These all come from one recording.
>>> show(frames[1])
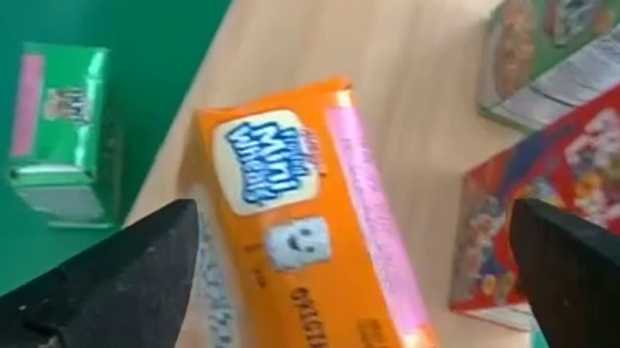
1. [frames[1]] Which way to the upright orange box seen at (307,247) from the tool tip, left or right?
Left
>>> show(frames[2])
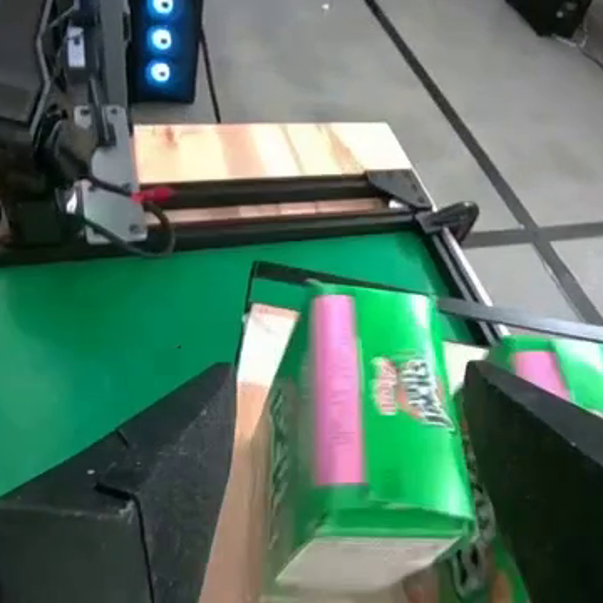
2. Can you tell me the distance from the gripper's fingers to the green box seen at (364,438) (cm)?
Approximately 2.8 cm
